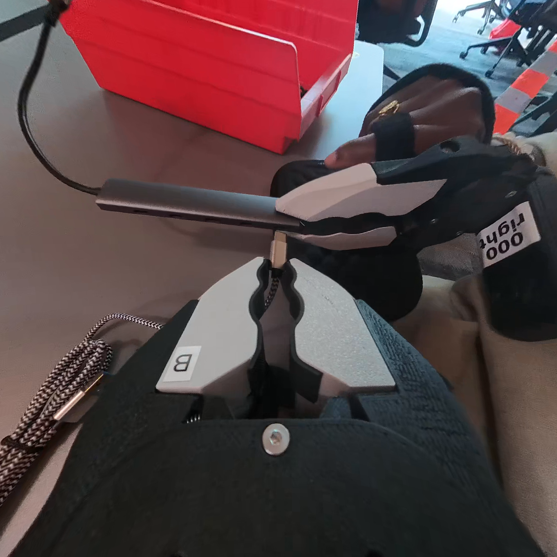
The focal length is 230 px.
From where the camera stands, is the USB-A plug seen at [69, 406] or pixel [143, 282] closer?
USB-A plug seen at [69, 406]

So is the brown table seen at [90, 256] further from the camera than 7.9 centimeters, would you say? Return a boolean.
true

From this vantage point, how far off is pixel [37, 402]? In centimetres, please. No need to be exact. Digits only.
13

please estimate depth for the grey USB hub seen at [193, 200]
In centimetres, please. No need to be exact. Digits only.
14

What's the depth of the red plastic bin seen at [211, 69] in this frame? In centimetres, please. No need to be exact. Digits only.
23

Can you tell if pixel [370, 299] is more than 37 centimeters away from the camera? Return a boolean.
false

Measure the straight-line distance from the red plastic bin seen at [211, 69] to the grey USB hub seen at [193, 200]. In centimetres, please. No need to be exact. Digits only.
18

